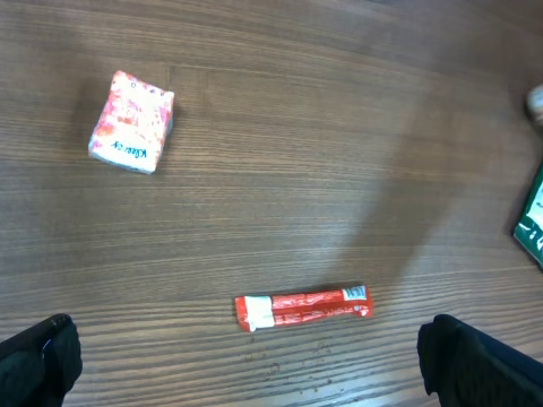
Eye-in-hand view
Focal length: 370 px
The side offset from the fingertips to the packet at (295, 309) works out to forty-one millimetres right.
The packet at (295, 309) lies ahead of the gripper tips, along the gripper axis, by two hundred nine millimetres.
